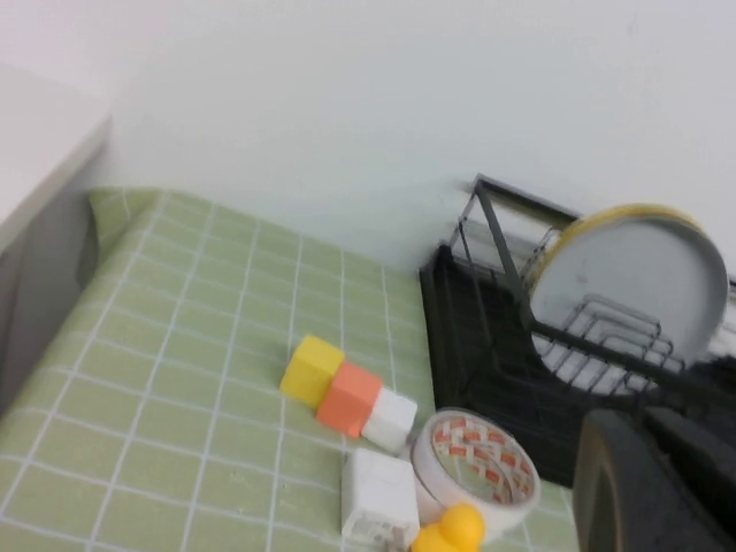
Q: I'd like the distance from the camera to the surface at 407,104.
A: In camera coordinates, the surface at 407,104 has a depth of 73.6cm.
Q: Would the surface at 493,163 be more than 40cm from the camera in this shot?
A: Yep
Q: How much distance lies between the surface at 85,148 and the surface at 660,119, point to point?
A: The distance separating the surface at 85,148 and the surface at 660,119 is roughly 60.3cm.
Q: Let me know the depth of the surface at 629,198.
A: The z-distance from the camera to the surface at 629,198 is 79.7cm.
Q: Give me the depth of the surface at 605,518.
A: The surface at 605,518 has a depth from the camera of 9.6cm.
